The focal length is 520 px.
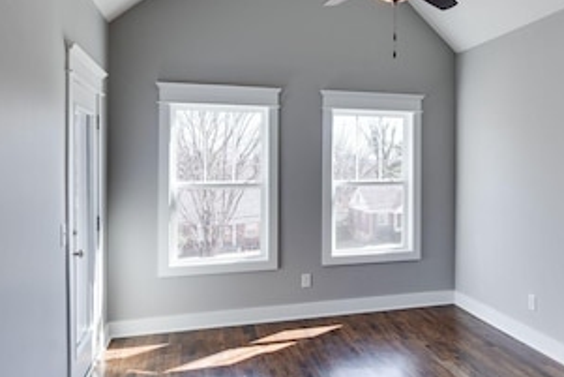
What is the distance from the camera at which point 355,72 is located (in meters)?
4.85

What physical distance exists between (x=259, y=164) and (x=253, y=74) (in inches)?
31.8

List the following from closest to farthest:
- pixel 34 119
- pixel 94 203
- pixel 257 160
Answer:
pixel 34 119 → pixel 94 203 → pixel 257 160

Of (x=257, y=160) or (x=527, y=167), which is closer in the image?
(x=527, y=167)

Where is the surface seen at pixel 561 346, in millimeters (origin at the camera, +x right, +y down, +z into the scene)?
(2121, 1188, 3705)

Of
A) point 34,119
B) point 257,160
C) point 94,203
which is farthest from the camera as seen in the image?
point 257,160

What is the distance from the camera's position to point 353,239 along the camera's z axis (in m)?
5.04

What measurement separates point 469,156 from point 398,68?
112 centimetres

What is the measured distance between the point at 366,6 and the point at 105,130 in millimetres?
2576

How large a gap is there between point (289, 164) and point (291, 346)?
159cm

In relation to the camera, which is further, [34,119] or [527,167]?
[527,167]

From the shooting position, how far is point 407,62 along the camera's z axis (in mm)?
4957

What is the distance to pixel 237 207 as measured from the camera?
4790 mm

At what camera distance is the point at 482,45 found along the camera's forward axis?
462 cm

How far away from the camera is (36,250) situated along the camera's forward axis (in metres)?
2.65

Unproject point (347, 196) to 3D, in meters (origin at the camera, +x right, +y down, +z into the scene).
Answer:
(0.67, 0.07, 5.00)

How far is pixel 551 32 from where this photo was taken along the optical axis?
3705mm

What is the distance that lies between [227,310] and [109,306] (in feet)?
3.17

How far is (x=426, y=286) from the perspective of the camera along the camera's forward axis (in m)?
5.13

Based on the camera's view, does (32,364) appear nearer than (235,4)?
Yes

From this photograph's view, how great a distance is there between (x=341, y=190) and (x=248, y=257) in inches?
42.7

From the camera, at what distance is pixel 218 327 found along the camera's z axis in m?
4.72

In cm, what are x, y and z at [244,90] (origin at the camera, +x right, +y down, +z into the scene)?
(-30, -86, 460)
